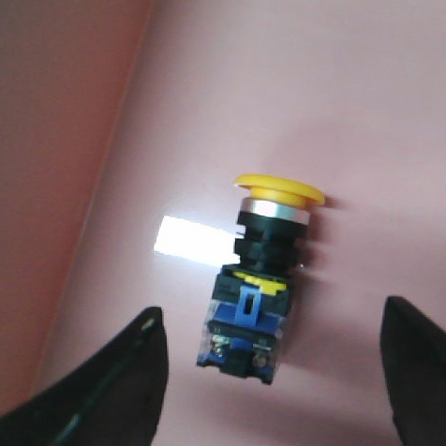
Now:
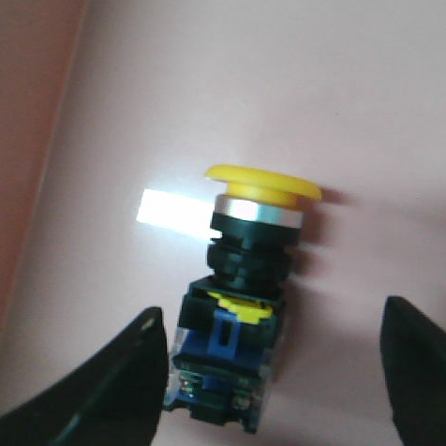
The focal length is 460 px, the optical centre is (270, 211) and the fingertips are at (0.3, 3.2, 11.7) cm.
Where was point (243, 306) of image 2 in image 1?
[265, 280]
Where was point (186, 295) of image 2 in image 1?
[219, 274]
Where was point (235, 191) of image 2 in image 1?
[258, 194]
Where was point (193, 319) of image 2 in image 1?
[224, 293]
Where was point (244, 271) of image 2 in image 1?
[264, 256]
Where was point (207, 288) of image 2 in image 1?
[235, 269]
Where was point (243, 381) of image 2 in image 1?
[262, 342]
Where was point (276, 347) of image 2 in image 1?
[289, 317]
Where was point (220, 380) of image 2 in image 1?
[244, 342]
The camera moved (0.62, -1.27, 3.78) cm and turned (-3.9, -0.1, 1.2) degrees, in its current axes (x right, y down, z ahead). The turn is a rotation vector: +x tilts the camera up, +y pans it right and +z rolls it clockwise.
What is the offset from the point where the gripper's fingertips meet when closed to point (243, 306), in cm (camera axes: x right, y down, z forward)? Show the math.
In image 1: (265, 280)
Lens distortion: small
Without the rotation = (265, 280) rotated by (3.9, 0.1, -1.2) degrees = (267, 248)
Parallax in y = 248 - 306 = -58 px
Pixels from centre = 248 - 211 = 37 px
Depth = (focal length * move down - pixels from centre * move ahead) / parallax = (460 * (-1.27) - 37 * 3.78) / (-58) = (-584.2 - 139.86) / (-58) = -724.06 / (-58) = 12.5 cm
Right of the camera = (x - centre x) * depth / focal length = (243 - 270) * 12.5 / 460 = -0.7 cm
Down from the camera = (y - centre y) * depth / focal length = (306 - 211) * 12.5 / 460 = 2.6 cm
Offset = (right, down, depth) - fingertips = (-0.7, 2.6, 12.5) - (0.3, 3.2, 11.7) = (-1.0, -0.6, 0.8) cm
Between the fingers? maybe
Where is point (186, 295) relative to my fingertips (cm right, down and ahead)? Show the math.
In image 1: (219, 274)
Lens distortion: small
Without the rotation = (219, 274) rotated by (3.9, 0.1, -1.2) degrees = (221, 243)
Parallax in y = 243 - 295 = -52 px
Pixels from centre = 243 - 211 = 32 px
Depth = (focal length * move down - pixels from centre * move ahead) / parallax = (460 * (-1.27) - 32 * 3.78) / (-52) = (-584.2 - 120.96) / (-52) = -705.16 / (-52) = 13.6 cm
Right of the camera = (x - centre x) * depth / focal length = (186 - 270) * 13.6 / 460 = -2.5 cm
Down from the camera = (y - centre y) * depth / focal length = (295 - 211) * 13.6 / 460 = 2.5 cm
Offset = (right, down, depth) - fingertips = (-2.5, 2.5, 13.6) - (0.3, 3.2, 11.7) = (-2.8, -0.7, 1.9) cm
Between the fingers? no
